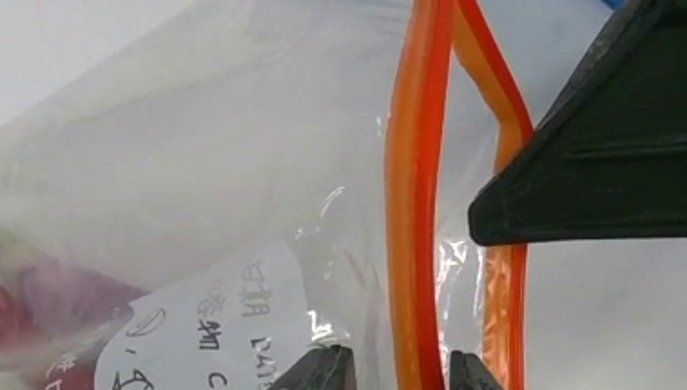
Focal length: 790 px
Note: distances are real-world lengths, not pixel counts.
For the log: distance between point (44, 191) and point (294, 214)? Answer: 0.116 m
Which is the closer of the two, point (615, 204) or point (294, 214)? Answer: point (615, 204)
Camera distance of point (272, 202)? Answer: 0.407 m
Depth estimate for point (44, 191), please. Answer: 0.380 m
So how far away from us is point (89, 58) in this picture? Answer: 0.416 m
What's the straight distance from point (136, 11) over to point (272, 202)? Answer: 0.125 m
